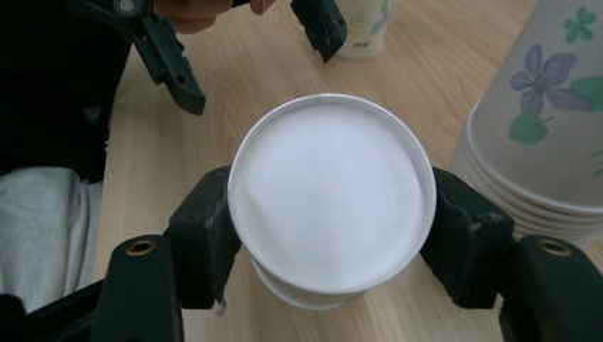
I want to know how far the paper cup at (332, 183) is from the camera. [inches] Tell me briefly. Somewhere near 3.1 inches.
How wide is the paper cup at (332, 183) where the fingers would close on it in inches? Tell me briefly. Just about 2.0 inches.
